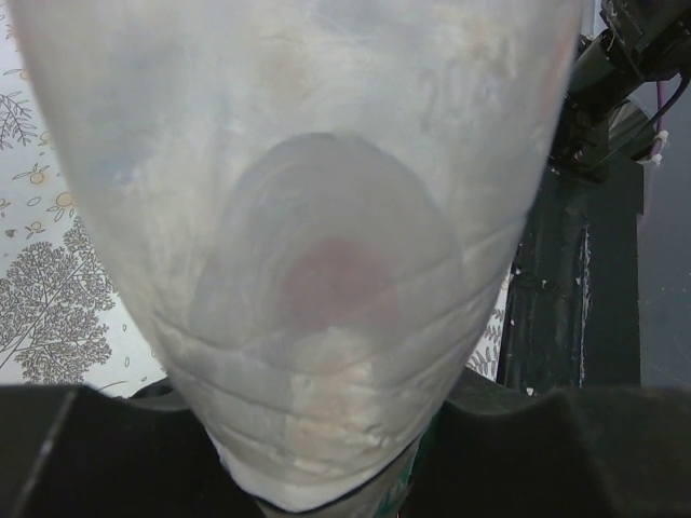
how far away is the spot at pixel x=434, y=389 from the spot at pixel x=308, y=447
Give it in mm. 22 millimeters.
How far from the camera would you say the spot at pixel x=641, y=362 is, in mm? 346 millimeters.
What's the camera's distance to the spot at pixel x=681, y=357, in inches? 14.1 inches.
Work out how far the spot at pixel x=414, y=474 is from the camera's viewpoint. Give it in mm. 78 millimeters.
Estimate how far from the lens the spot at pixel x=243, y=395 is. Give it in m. 0.062 meters.
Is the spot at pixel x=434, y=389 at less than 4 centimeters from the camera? No.
